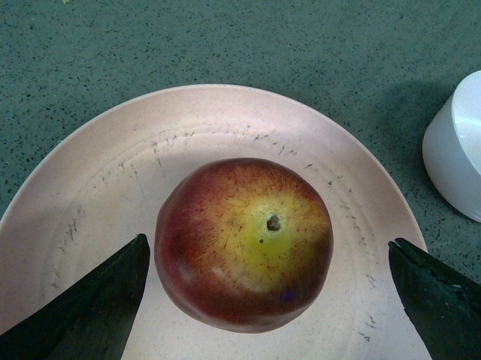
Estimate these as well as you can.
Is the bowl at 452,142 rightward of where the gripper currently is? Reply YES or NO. YES
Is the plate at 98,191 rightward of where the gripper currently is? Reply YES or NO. NO
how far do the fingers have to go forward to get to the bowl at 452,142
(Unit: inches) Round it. 4 inches from the fingertips.
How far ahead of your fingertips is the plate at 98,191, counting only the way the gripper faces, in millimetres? That'd be 73 millimetres.
